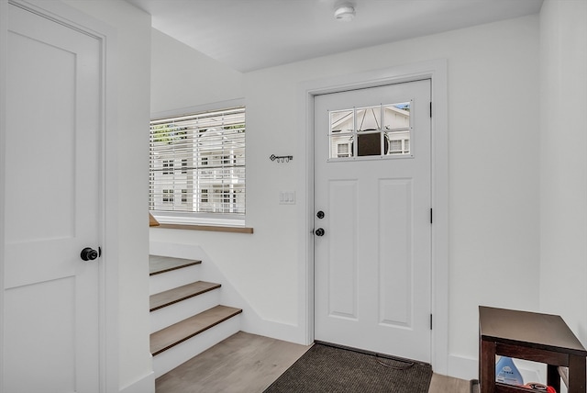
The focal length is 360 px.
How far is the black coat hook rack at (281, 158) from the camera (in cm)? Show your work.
Edges: (269, 157), (293, 159)
Actual span ~ 19.2 cm
Span in the image = sqrt((293 - 269)**2 + (159 - 157)**2) = 24 px
Distance from the camera = focal length * actual span / span in the image = 360 * 19.2 / 24 = 288.0 cm
